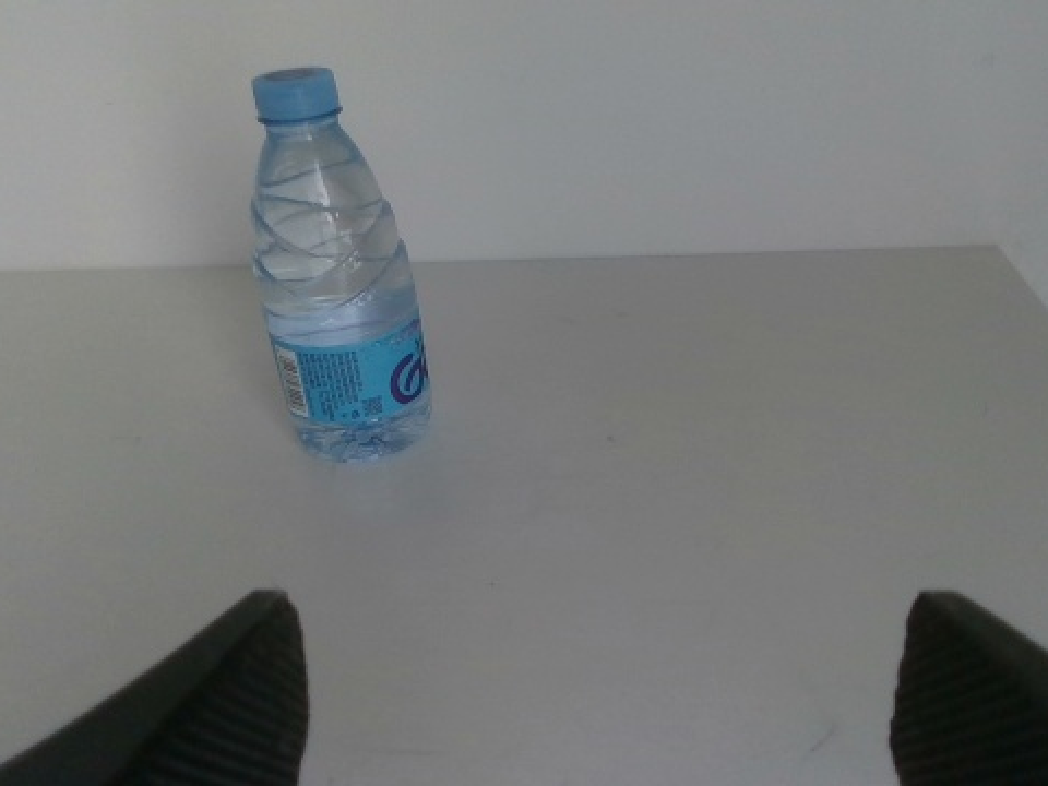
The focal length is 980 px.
**What's your best estimate of how long the bottle at x=330, y=269 is? Reply in plain English.**
End to end, the bottle at x=330, y=269 spans about 7 in.

**Say how far the blue cap at x=298, y=90 is from the bottle at x=330, y=269. Reply in plain English.**
The 3D distance between the blue cap at x=298, y=90 and the bottle at x=330, y=269 comes to 3 in.

**Would the bottle at x=330, y=269 make it through a 5.5 in-wide passage? Answer yes or no.**
yes

**Report the depth value at the bottle at x=330, y=269. Reply in plain English.**
The picture puts the bottle at x=330, y=269 at a depth of 15 in.

